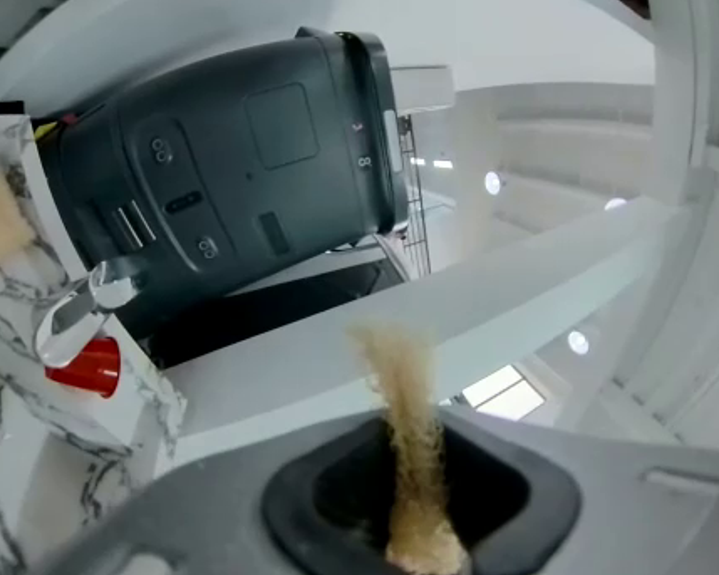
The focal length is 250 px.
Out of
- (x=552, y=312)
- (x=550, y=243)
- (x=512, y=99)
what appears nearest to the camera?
(x=552, y=312)

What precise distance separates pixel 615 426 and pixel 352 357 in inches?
101.96

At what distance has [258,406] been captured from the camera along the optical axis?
1.511 feet

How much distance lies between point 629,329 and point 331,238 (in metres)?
1.93

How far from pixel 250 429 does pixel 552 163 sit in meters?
6.31

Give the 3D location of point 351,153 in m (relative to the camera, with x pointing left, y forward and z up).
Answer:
(0.027, 0.560, 0.316)

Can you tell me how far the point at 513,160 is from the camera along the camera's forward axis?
16.210 feet

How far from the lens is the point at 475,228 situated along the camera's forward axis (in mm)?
6010

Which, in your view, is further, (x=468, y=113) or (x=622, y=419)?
(x=468, y=113)

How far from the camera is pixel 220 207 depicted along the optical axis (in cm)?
54.3

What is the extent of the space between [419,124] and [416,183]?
138.0 cm

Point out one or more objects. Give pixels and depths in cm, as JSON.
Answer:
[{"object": "sponge", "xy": [413, 461], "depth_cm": 8.9}, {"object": "black bin", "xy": [243, 176], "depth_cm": 52.3}]

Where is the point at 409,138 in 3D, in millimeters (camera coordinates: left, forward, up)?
(-1032, 5052, 3337)

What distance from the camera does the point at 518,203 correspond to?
5183 millimetres

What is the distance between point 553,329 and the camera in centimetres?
59.4

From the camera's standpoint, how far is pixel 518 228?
5.33 meters

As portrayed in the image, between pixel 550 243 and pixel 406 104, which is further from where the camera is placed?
pixel 406 104

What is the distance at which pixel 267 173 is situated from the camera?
0.53 m
